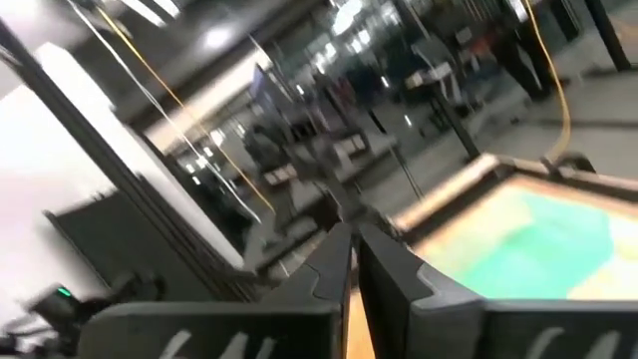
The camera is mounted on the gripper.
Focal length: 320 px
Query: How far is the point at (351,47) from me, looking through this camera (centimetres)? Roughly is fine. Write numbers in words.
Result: three hundred seventy-three centimetres
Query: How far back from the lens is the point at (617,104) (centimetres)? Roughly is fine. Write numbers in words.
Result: two hundred thirty-four centimetres
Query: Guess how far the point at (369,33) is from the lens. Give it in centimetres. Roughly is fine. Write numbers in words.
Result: three hundred sixty-six centimetres
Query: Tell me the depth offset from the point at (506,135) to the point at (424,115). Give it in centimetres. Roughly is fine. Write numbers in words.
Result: ninety-six centimetres
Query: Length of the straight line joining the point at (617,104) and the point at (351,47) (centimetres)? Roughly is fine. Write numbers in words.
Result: two hundred fifty centimetres
